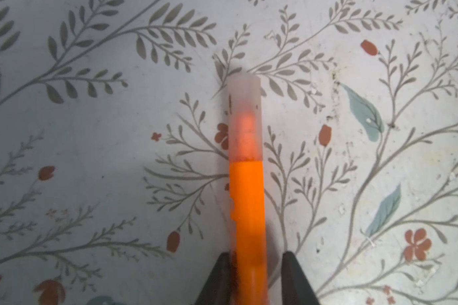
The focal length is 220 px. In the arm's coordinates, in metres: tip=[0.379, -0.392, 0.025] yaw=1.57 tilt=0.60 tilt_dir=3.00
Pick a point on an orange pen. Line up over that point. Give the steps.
Orange pen: at (245, 263)
Spot straight below the gripper: (253, 266)
Offset right in the image ≈ -0.004 m
Offset up in the image ≈ 0.003 m
Image right, in the arm's axes = (cos(yaw), sin(yaw)) = (cos(1.57), sin(1.57)) = (0.001, 1.000)
Image up, in the arm's axes = (-sin(yaw), cos(yaw)) = (-1.000, 0.001)
Move = offset right × image right + offset up × image up = -0.004 × (0.001, 1.000) + 0.003 × (-1.000, 0.001) = (-0.003, -0.004) m
Target = tip + move = (0.379, -0.392) + (-0.003, -0.004) = (0.376, -0.396) m
Distance to move = √((-0.003)² + (-0.004)²) = 0.005 m
Lined up already (within 0.02 m)? 0.005 < 0.02, so yes
